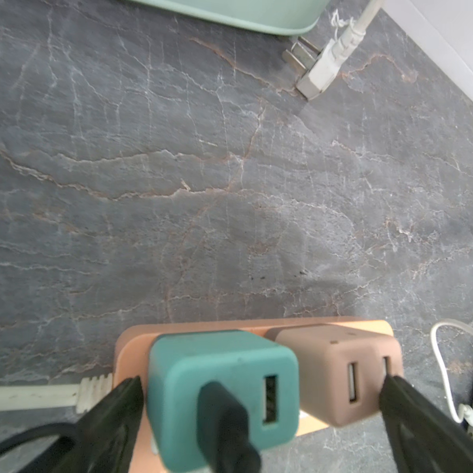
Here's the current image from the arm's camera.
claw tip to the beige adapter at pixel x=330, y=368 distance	0.026 m.
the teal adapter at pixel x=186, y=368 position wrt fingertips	0.020 m to the left / 0.025 m up / 0.012 m back.
